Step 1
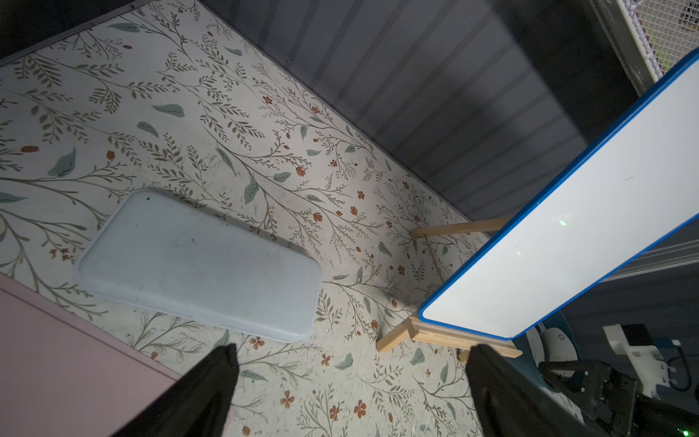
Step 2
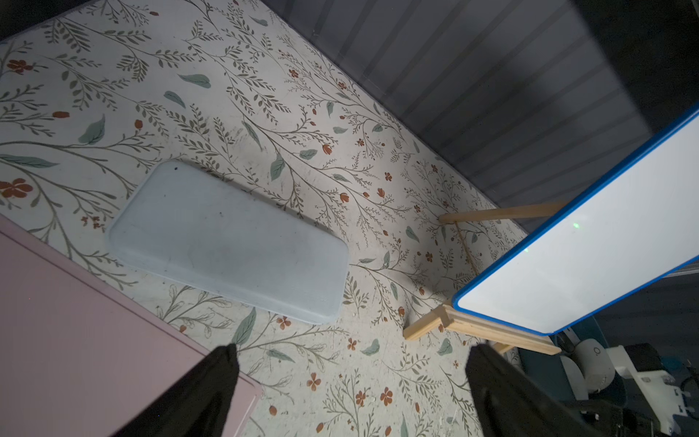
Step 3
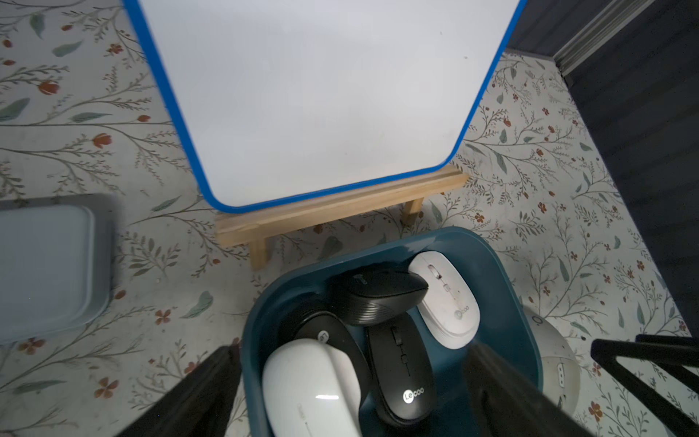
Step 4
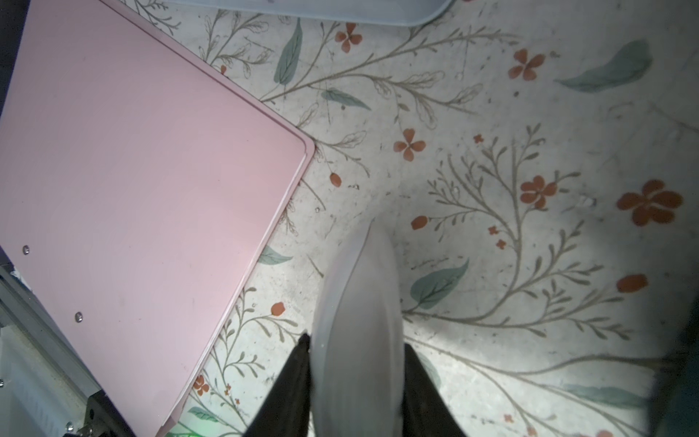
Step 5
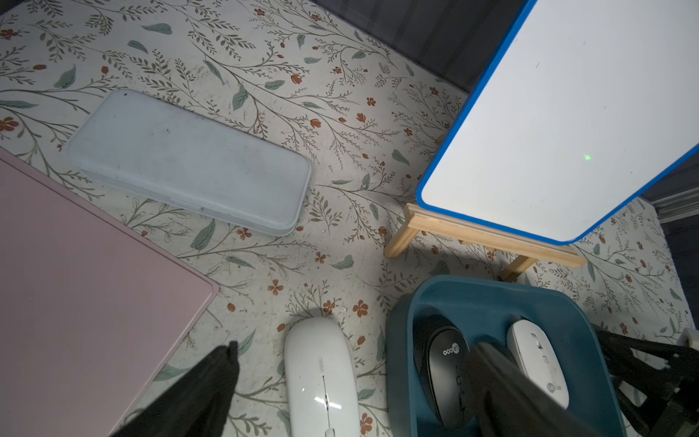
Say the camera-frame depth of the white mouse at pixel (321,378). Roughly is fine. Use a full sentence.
The camera depth at the white mouse at pixel (321,378) is 0.20 meters.
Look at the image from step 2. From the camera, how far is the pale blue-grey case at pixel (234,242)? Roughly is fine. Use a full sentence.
The camera depth at the pale blue-grey case at pixel (234,242) is 0.22 meters.
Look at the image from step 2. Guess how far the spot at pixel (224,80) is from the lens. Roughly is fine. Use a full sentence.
The range from the camera to the spot at pixel (224,80) is 0.31 meters.
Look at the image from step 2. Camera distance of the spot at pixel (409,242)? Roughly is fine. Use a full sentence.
Seen from the camera, the spot at pixel (409,242) lies at a depth of 0.39 meters.
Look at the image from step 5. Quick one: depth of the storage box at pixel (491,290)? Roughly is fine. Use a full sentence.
Measured from the camera, the storage box at pixel (491,290) is 0.27 meters away.
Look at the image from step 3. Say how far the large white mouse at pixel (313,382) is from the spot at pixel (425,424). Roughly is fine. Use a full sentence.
distance from the large white mouse at pixel (313,382) to the spot at pixel (425,424) is roughly 0.13 meters
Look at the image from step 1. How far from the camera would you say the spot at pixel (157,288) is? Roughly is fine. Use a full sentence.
The distance from the camera to the spot at pixel (157,288) is 0.20 meters.
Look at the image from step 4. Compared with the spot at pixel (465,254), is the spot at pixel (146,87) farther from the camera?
yes
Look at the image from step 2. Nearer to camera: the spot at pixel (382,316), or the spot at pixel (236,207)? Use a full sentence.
Of the spot at pixel (382,316) and the spot at pixel (236,207), the one in front from the camera's view is the spot at pixel (236,207).
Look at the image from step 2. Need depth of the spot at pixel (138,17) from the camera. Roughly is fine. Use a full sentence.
Measured from the camera, the spot at pixel (138,17) is 0.28 meters away.
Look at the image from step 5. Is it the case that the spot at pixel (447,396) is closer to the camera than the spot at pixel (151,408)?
no
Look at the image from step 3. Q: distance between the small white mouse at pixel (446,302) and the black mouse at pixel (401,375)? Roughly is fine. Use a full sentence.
Measured in 3D, the distance from the small white mouse at pixel (446,302) to the black mouse at pixel (401,375) is 0.08 meters.
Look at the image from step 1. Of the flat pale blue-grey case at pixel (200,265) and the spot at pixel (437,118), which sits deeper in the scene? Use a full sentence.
Given the flat pale blue-grey case at pixel (200,265) and the spot at pixel (437,118), the farther one from the lens is the spot at pixel (437,118).
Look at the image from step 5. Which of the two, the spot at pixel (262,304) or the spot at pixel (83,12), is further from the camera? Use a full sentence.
Between the spot at pixel (262,304) and the spot at pixel (83,12), the more distant from the lens is the spot at pixel (83,12).
